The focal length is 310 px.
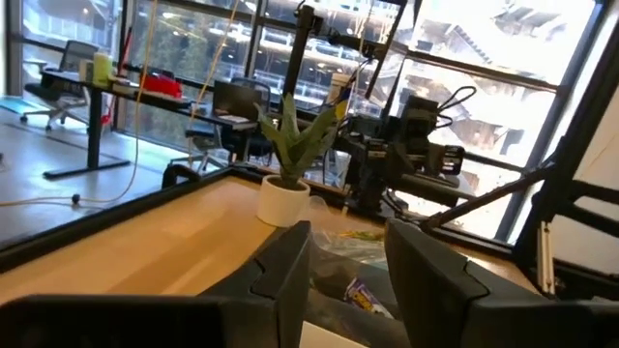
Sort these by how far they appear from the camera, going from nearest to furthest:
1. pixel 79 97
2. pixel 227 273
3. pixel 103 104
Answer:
pixel 227 273 → pixel 103 104 → pixel 79 97

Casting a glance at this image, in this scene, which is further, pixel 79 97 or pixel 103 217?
pixel 79 97

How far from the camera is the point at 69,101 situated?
3473mm

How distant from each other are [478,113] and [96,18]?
175.80 inches

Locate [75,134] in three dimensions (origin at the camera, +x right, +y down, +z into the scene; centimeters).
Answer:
(-266.3, -48.1, 348.9)

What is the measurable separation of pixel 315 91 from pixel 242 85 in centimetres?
99.5

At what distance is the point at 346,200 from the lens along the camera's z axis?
788mm

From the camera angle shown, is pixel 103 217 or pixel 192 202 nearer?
pixel 103 217

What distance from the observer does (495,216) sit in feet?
9.364

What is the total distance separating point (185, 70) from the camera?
3.565 metres

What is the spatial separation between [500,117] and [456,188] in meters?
2.695

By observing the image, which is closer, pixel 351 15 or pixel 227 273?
pixel 227 273

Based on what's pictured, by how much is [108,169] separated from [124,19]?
1916 mm

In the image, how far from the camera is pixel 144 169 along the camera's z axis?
3.071m

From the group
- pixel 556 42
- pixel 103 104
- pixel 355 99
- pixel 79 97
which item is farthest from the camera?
pixel 79 97

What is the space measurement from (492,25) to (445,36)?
1.438 feet

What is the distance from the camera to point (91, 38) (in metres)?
3.688

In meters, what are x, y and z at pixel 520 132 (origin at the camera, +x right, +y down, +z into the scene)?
(2.162, -0.463, 3.219)

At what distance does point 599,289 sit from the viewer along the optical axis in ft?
2.251

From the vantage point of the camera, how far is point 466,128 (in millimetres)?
3302

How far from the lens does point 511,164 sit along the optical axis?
3279 mm

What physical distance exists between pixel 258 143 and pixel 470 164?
7.317 ft

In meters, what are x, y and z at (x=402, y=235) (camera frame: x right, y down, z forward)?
(0.025, 0.016, 0.088)
